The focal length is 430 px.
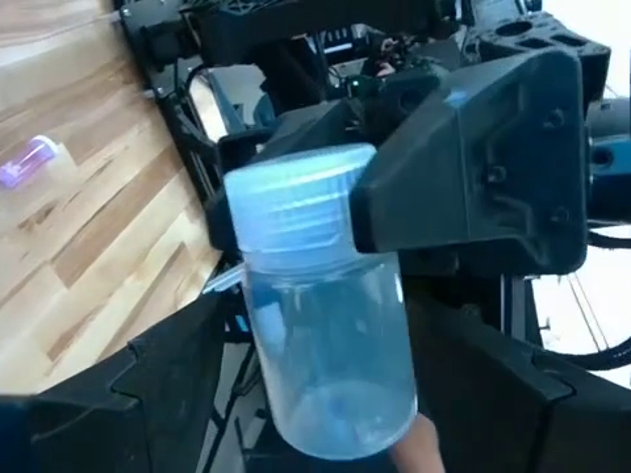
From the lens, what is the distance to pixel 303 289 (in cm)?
9.3

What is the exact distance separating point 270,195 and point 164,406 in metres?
0.045

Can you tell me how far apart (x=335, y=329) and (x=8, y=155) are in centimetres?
44.3

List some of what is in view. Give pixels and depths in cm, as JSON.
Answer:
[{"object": "white ribbed cap", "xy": [293, 210], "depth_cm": 8.8}]

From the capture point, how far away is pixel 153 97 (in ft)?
2.056

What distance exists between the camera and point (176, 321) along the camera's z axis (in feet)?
0.274

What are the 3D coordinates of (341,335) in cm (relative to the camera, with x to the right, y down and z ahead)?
(0.5, 2.2, 9.6)

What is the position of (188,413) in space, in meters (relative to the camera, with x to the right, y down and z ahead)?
(-0.023, 0.031, 0.074)

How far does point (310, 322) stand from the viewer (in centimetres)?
9.4

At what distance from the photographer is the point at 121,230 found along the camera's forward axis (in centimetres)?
53.7

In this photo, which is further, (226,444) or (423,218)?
(226,444)

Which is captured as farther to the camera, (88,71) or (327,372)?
(88,71)

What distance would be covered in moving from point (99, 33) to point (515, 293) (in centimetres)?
59.3

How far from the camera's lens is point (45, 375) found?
0.414m

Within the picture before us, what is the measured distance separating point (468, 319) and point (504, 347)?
13mm

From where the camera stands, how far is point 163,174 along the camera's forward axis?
0.637 metres

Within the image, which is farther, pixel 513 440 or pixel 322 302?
pixel 322 302

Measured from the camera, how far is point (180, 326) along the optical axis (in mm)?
81
